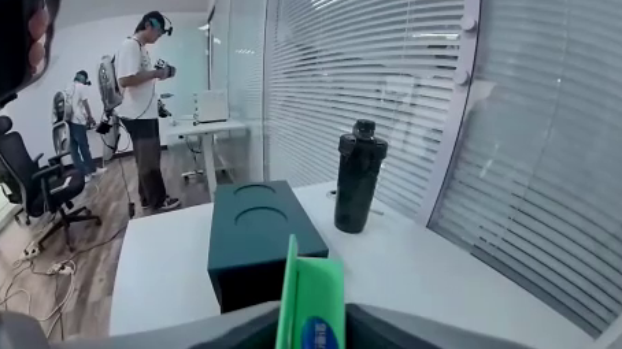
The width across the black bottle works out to 7 cm.
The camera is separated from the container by 29 cm.
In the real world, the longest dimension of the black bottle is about 22 cm.
